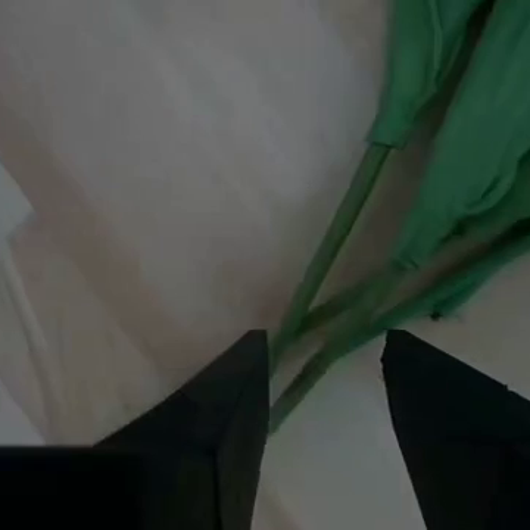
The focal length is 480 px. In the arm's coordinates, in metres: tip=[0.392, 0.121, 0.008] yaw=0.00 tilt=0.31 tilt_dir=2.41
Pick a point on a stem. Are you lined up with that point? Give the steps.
Stem: at (329, 346)
Spot straight below the gripper: (337, 333)
Gap right in the picture: about -0.002 m
Gap up in the picture: about -0.004 m
Picture right, in the arm's axes = (cos(yaw), sin(yaw)) = (cos(0.00), sin(0.00)) = (1.000, 0.000)
Picture up, in the arm's axes = (-sin(yaw), cos(yaw)) = (0.000, 1.000)
Move = gap right * picture right + gap up * picture up = -0.002 * (1.000, 0.000) + (-0.004) * (0.000, 1.000) = (-0.002, -0.004) m
Goal = tip + move = (0.392, 0.121) + (-0.002, -0.004) = (0.390, 0.117) m
Distance to move = sqrt((-0.002)^2 + (-0.004)^2) = 0.004 m
Lined up (within 0.02 m)? 0.004 < 0.02, so yes
